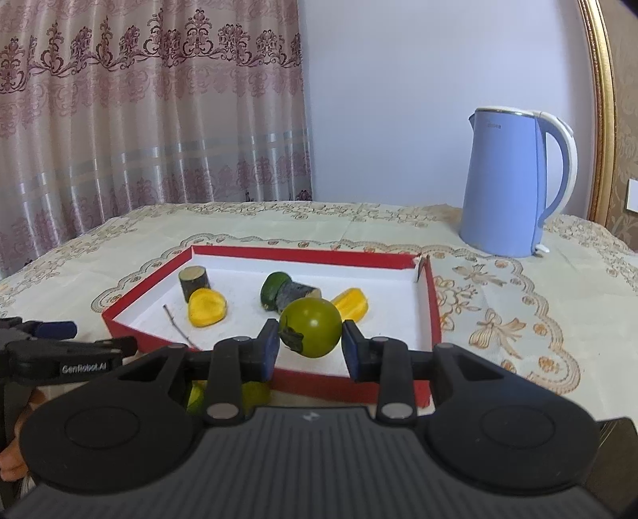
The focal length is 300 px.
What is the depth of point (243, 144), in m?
1.213
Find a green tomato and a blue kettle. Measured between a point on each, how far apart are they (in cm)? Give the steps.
Green tomato: at (311, 321), depth ≈ 13.5 cm
Blue kettle: at (506, 209), depth ≈ 38.5 cm
Gap in the image plane ≈ 31.8 cm
Depth gap = 38.5 − 13.5 = 25.0 cm
Straight-line distance = √(gap in the image plane² + depth gap²) = √(31.8² + 25.0²) = 40.5 cm
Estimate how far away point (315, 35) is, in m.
1.147
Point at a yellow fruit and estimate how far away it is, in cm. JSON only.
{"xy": [207, 305], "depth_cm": 29.1}
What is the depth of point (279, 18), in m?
1.102
